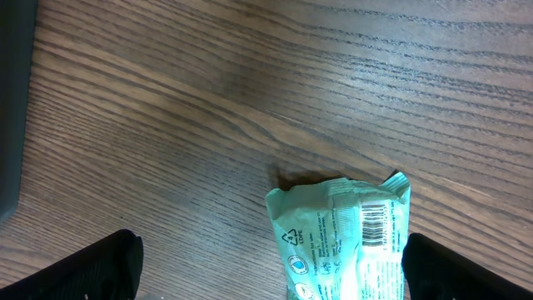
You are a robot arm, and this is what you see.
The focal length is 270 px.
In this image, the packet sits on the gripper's right.
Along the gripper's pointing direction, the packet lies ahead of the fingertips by 5 cm.
